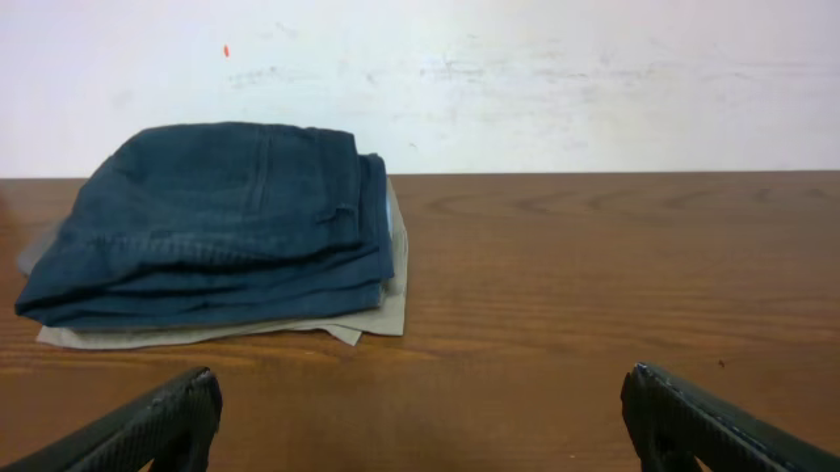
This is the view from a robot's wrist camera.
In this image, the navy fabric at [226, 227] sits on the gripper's left.
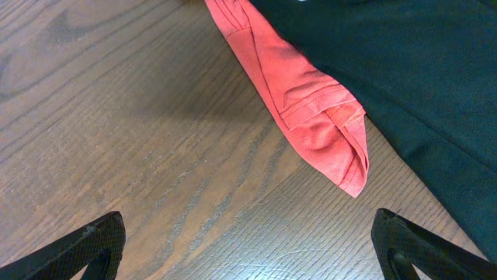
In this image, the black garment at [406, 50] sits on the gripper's right.
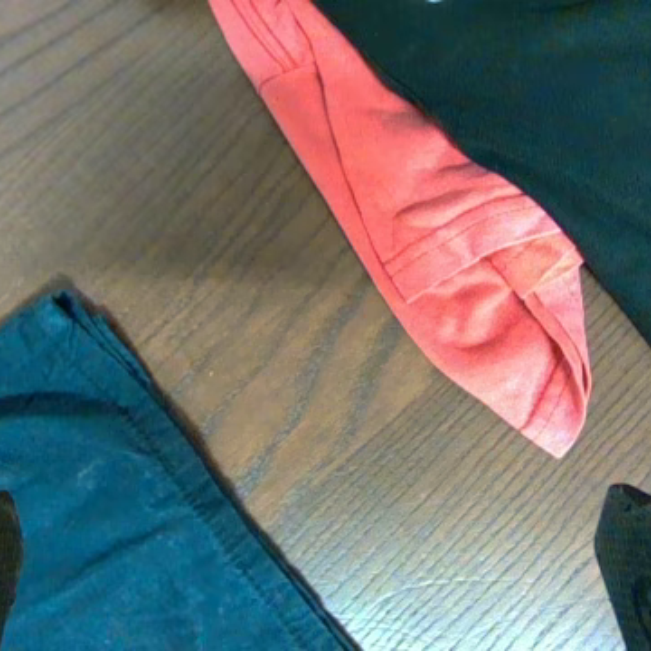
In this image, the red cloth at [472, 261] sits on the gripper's right.
